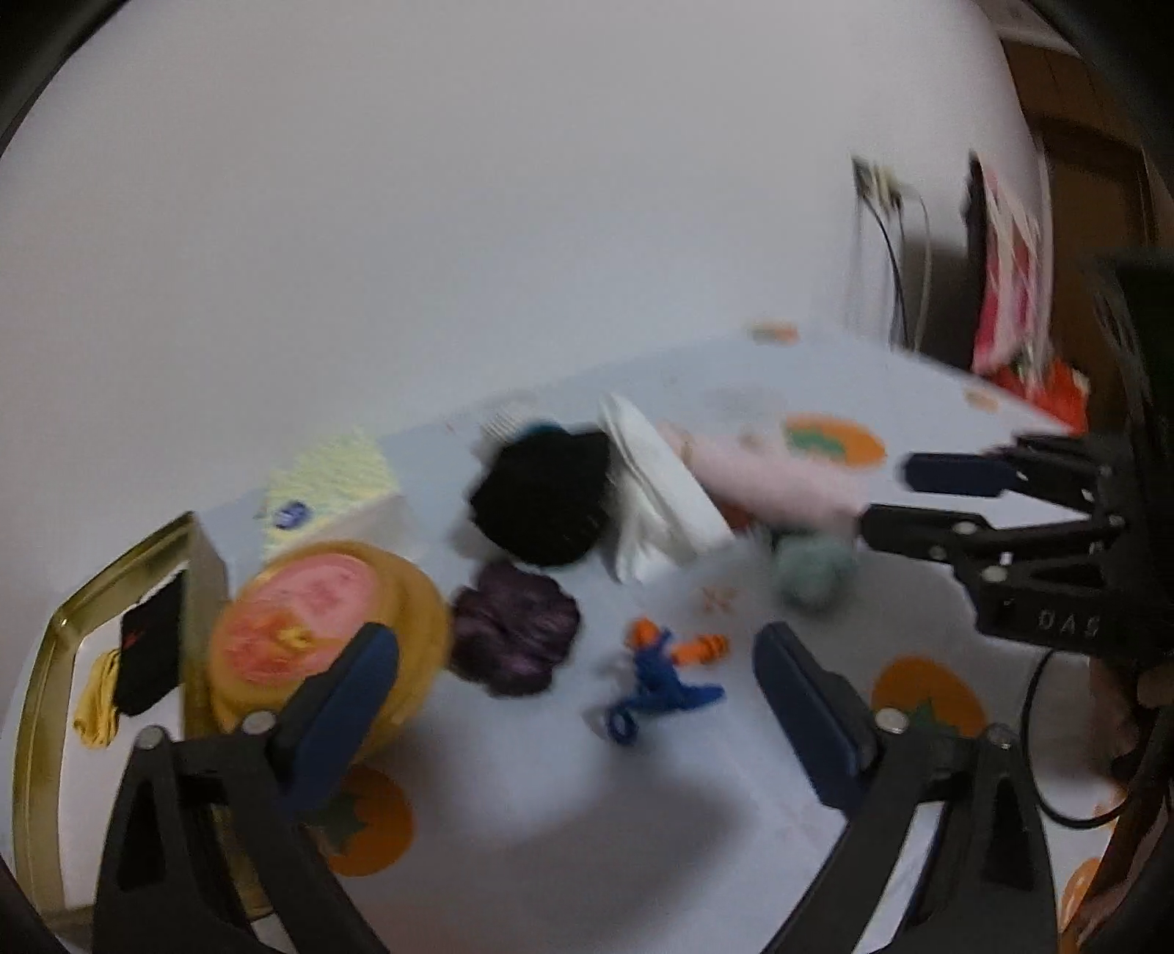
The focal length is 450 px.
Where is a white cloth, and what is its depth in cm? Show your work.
Location: (654, 485)
Edge pixels: (601, 403), (678, 564)
Span in the image = sqrt((678 - 601)^2 + (564 - 403)^2) = 178 px
Real span ≈ 9.3 cm
Depth = focal length * real span / span in the image = 450 * 9.3 / 178 = 23.5 cm
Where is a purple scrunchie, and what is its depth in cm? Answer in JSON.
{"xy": [514, 639], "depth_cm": 16.5}
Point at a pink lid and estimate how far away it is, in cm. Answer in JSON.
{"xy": [323, 632], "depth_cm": 13.5}
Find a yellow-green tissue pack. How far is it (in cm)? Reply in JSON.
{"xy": [331, 478], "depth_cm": 23.3}
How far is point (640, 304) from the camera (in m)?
0.47
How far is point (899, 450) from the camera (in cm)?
27.2
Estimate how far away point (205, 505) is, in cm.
34.3
